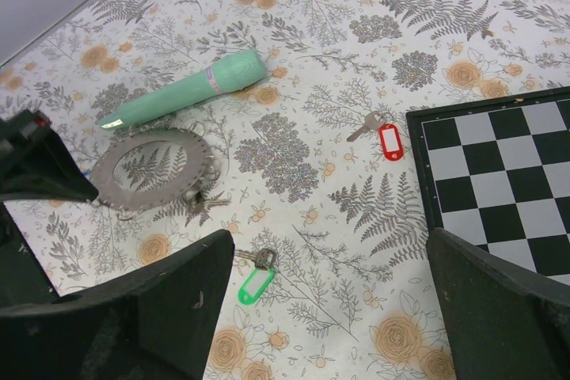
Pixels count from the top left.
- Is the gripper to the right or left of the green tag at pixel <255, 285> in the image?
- Right
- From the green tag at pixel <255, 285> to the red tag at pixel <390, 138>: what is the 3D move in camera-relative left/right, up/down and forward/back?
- 5.9 inches to the right / 6.3 inches up / 1.4 inches forward
